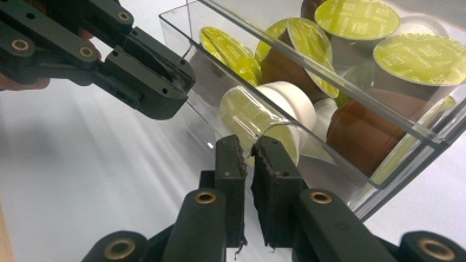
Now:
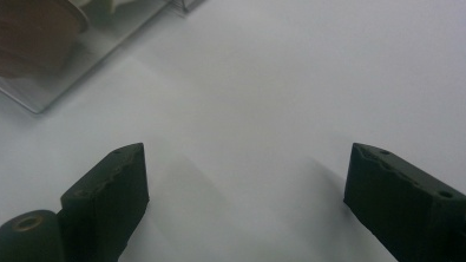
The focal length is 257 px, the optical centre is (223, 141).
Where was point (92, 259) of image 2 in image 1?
on the gripper
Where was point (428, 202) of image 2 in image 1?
on the gripper
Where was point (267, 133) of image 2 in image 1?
out of view
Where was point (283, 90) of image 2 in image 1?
out of view
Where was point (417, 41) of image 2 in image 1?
out of view
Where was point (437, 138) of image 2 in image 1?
out of view
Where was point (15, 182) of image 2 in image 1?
out of view
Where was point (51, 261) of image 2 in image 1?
on the gripper
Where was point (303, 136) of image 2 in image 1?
out of view
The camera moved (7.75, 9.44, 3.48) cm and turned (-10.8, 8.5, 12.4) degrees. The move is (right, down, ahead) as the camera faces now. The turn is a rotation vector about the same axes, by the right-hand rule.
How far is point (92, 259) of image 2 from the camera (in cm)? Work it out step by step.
Same point in image 1: it moves with the camera, so can't triangulate
Estimated depth: about 6.2 cm
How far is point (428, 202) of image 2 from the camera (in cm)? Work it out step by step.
Same point in image 1: it moves with the camera, so can't triangulate
Estimated depth: about 6.0 cm
